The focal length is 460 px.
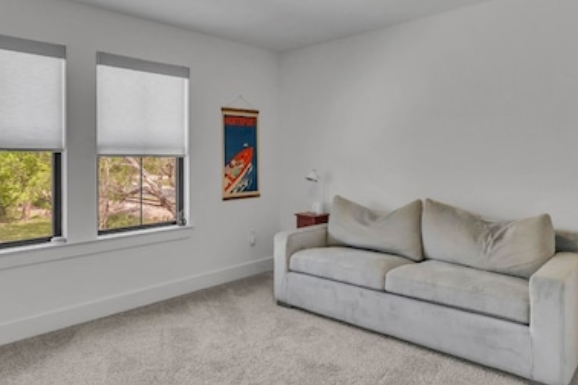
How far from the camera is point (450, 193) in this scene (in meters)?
3.99

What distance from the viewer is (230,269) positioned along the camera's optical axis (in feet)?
15.6

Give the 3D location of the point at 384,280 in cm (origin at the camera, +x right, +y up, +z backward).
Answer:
(69, -63, -341)

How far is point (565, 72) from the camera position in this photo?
336 cm

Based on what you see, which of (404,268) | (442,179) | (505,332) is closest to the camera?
(505,332)

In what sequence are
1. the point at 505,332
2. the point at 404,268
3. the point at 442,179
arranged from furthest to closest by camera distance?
the point at 442,179
the point at 404,268
the point at 505,332

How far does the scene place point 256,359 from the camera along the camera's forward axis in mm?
2996

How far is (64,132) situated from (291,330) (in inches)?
90.5

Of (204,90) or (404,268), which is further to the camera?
(204,90)

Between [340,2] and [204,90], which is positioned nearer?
[340,2]

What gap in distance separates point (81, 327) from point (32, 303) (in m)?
0.41

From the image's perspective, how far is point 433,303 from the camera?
10.3ft

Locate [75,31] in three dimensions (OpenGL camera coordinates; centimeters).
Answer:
(-169, 127, -344)

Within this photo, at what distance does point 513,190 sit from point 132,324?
124 inches

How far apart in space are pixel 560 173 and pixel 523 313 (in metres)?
1.23

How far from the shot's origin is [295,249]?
406 centimetres

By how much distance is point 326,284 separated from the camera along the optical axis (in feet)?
12.1

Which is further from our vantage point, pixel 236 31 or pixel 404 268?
pixel 236 31

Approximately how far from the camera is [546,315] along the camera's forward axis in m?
2.66

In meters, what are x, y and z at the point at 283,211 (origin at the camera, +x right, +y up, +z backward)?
(-0.08, -0.21, -5.32)

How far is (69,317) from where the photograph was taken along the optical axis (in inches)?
138

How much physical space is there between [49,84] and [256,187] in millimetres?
2374

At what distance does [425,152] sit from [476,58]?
34.5 inches
